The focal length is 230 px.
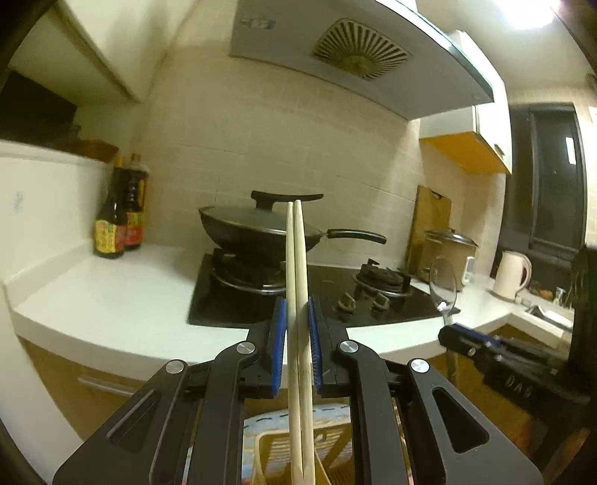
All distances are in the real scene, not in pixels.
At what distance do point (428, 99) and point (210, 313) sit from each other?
3.464ft

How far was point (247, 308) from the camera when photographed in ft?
1.357

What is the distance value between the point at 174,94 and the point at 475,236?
67.63 inches

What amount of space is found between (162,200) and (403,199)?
1051 mm

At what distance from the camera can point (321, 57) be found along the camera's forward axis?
62.5 cm

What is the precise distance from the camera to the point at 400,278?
0.675 meters

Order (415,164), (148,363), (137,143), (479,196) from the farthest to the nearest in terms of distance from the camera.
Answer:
(479,196) → (415,164) → (137,143) → (148,363)

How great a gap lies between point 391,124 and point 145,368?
3.986ft

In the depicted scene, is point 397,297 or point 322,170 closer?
point 397,297

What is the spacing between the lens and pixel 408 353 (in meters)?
0.366

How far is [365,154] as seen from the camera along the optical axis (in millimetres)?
912

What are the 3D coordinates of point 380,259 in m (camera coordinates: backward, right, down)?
(-1.055, 0.393, 0.059)

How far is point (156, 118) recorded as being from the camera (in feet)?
2.022

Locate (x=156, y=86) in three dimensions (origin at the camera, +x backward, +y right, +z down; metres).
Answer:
(-0.577, -0.533, -0.605)

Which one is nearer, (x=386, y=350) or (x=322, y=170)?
(x=386, y=350)

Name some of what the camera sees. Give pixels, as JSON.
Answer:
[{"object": "yellow holder", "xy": [328, 447]}]

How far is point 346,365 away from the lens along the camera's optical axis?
7.3 centimetres

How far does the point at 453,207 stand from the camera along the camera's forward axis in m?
1.181
